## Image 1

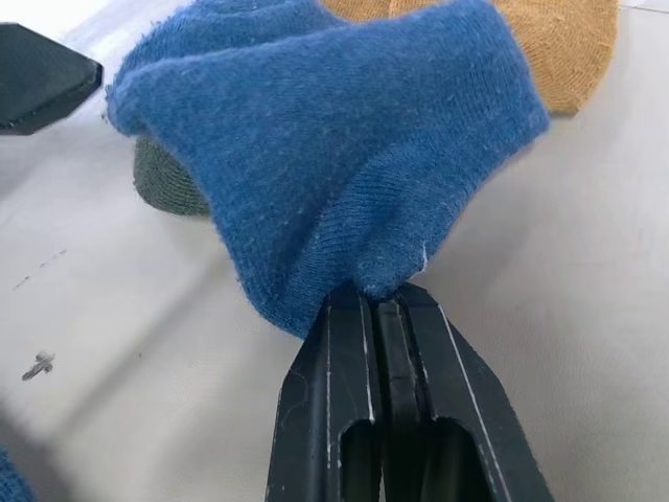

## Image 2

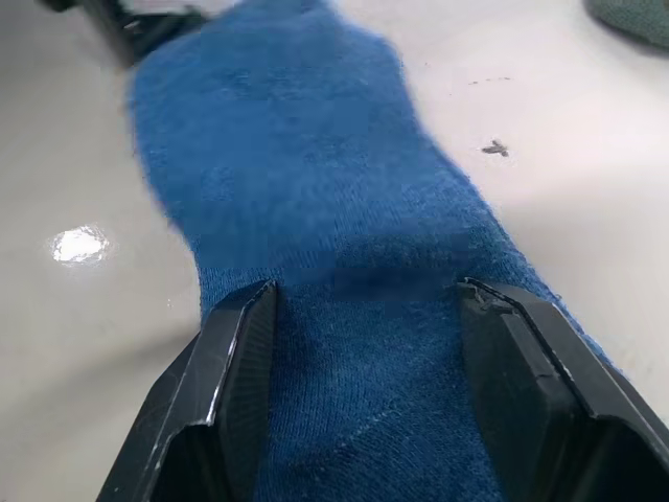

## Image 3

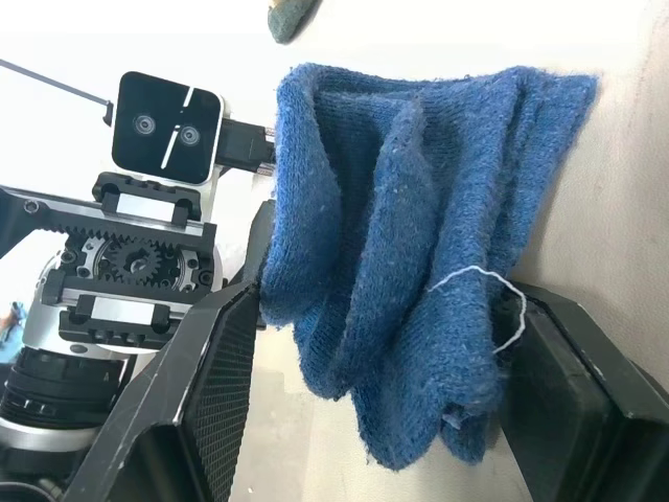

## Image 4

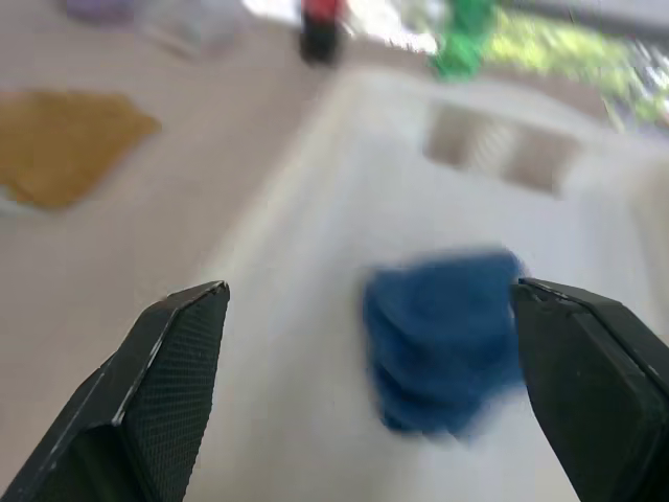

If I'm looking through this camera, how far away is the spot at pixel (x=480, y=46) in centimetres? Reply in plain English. The z-distance from the camera to the spot at pixel (x=480, y=46) is 46.0 cm.
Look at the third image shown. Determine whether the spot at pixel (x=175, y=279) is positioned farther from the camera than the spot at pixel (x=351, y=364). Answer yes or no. yes
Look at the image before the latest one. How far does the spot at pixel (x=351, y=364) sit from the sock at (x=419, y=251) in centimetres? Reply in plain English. A straight line from the sock at (x=419, y=251) to the spot at pixel (x=351, y=364) would be 2.8 cm long.
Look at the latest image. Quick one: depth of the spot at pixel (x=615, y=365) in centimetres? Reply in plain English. In camera coordinates, the spot at pixel (x=615, y=365) has a depth of 6.3 cm.
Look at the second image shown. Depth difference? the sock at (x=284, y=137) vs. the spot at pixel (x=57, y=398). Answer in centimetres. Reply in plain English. The range offset of the sock at (x=284, y=137) beyond the spot at pixel (x=57, y=398) is 2.8 cm.
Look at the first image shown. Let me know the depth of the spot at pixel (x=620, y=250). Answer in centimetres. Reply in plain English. The distance between the lens and the spot at pixel (x=620, y=250) is 10.0 cm.
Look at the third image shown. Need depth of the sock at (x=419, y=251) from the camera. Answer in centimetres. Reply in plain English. The camera is separated from the sock at (x=419, y=251) by 8.4 cm.
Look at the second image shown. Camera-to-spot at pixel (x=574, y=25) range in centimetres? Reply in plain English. The image puts the spot at pixel (x=574, y=25) at a depth of 17.2 cm.
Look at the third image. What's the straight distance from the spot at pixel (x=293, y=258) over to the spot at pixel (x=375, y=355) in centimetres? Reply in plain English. The distance of the spot at pixel (x=293, y=258) from the spot at pixel (x=375, y=355) is about 2.8 cm.
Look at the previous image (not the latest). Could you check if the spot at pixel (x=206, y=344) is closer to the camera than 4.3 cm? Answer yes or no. no
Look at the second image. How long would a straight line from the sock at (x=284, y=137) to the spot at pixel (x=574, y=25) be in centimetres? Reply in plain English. The vector from the sock at (x=284, y=137) to the spot at pixel (x=574, y=25) has a length of 14.1 cm.
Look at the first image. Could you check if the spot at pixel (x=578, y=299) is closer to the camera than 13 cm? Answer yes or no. yes
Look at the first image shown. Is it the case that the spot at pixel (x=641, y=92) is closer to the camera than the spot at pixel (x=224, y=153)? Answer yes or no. no
